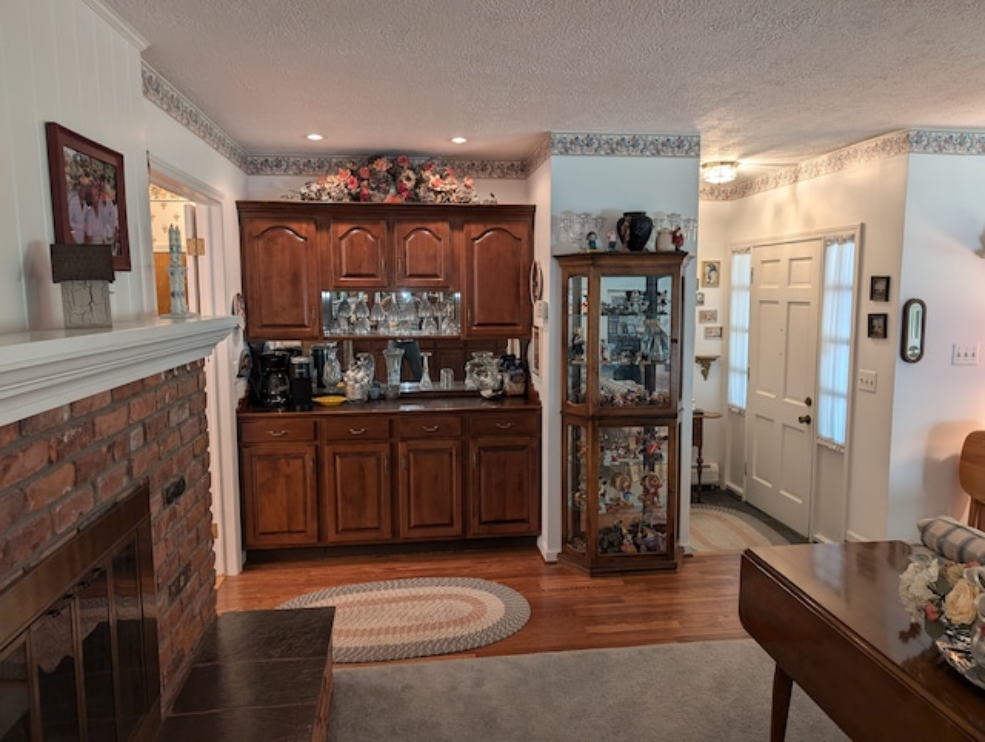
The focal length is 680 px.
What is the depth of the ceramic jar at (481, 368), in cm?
468.8
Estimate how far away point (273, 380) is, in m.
4.316
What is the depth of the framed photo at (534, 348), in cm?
445.7
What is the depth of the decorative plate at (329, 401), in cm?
436.3
